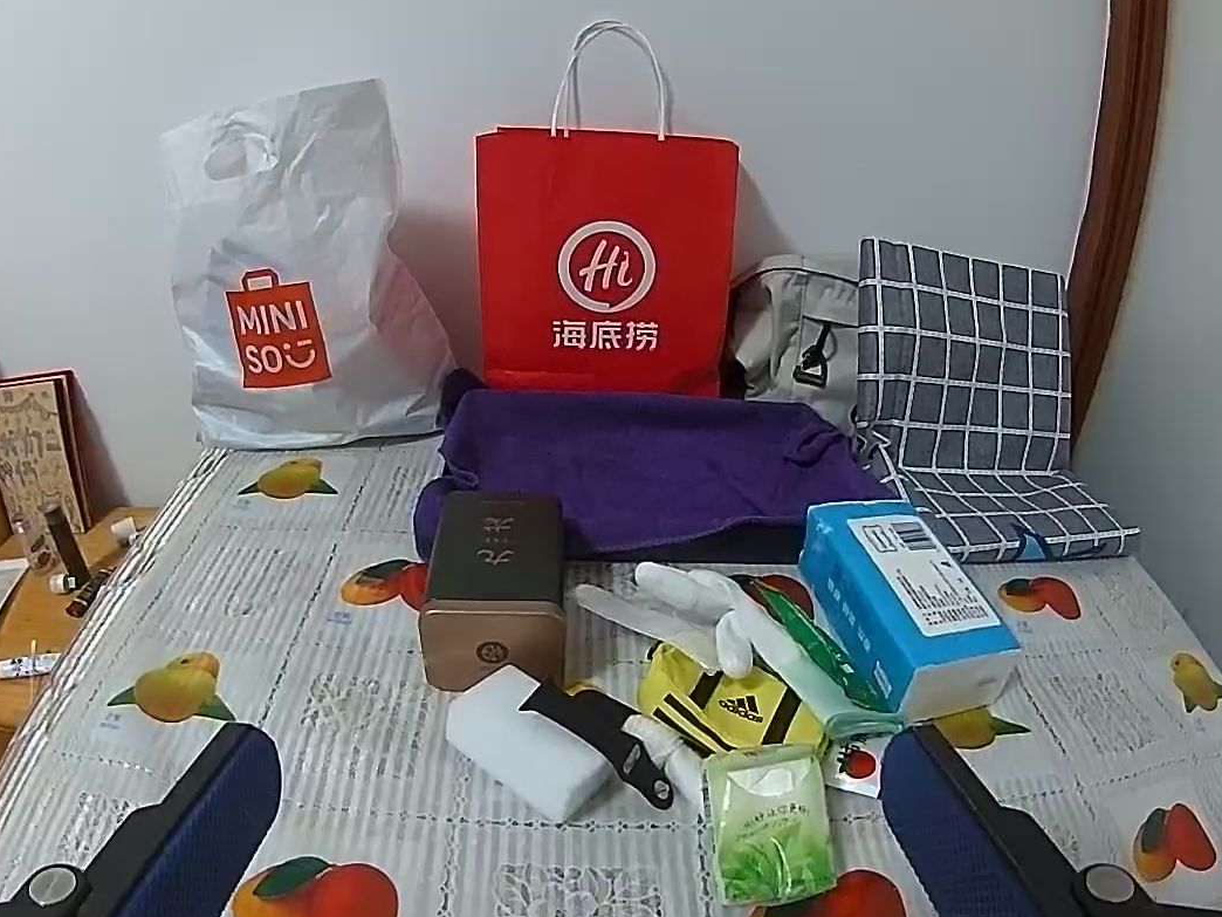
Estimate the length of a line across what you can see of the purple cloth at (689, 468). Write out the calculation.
Real size ≈ 35.2 cm
Endpoints: (445, 464), (865, 472)
Apparent size = √((865 - 445)² + (472 - 464)²) = 420 px
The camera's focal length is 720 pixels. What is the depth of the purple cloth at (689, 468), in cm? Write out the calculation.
Depth = focal length · real size / apparent size = 720 · 35.2 / 420 = 60.3 cm
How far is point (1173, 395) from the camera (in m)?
0.60
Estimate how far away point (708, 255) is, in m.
0.60
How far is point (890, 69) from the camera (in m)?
0.59
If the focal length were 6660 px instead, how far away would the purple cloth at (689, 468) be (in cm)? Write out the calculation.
Depth = focal length · real size / apparent size = 6660 · 35.2 / 420 = 558.2 cm
